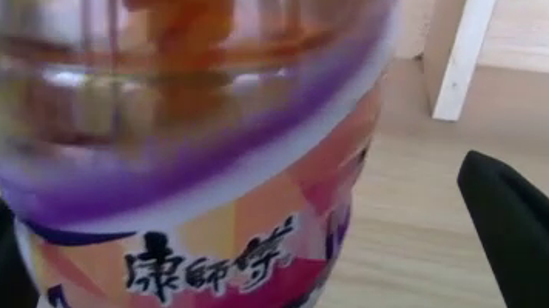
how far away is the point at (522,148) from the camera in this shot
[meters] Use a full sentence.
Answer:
The point at (522,148) appears at a camera distance of 0.347 meters.
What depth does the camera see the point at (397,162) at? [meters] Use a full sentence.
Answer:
The distance from the camera to the point at (397,162) is 0.328 meters.
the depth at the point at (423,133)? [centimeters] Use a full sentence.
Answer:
Looking through the camera, the point at (423,133) is about 35.6 centimeters away.
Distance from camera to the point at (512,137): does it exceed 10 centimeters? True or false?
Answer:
True
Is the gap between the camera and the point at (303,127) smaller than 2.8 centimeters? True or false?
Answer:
False
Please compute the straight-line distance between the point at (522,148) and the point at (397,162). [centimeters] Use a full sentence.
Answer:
The straight-line distance between the point at (522,148) and the point at (397,162) is 8.7 centimeters.
